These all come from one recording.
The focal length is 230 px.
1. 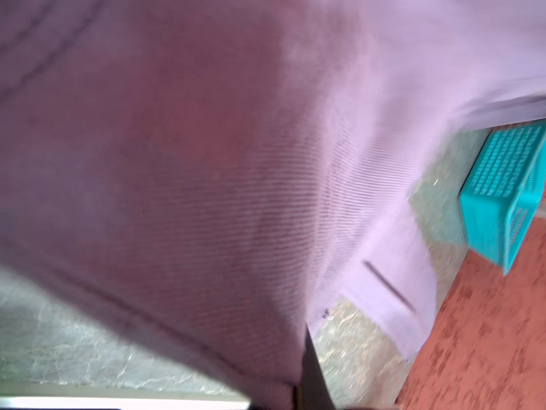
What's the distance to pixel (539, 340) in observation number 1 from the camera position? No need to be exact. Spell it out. twenty-two inches
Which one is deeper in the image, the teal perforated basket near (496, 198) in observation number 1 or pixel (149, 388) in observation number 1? the teal perforated basket near (496, 198) in observation number 1
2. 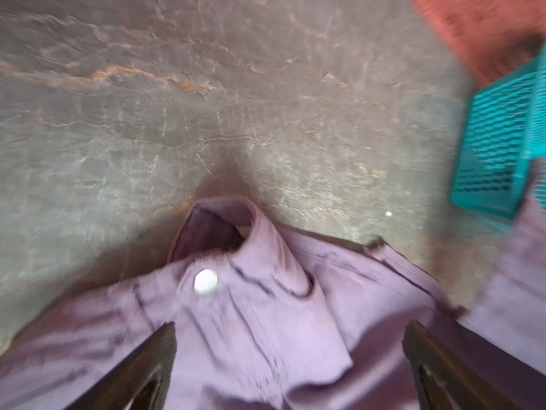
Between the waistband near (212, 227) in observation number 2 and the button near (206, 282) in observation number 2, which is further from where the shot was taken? the waistband
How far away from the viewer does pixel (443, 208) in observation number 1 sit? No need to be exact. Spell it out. nineteen inches
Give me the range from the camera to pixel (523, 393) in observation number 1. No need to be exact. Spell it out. twenty-one inches
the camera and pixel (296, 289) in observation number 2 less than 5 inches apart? nope
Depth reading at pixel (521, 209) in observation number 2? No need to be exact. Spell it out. eleven inches
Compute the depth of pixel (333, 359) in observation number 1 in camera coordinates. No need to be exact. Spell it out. fourteen inches
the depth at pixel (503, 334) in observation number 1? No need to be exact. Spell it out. twenty-four inches
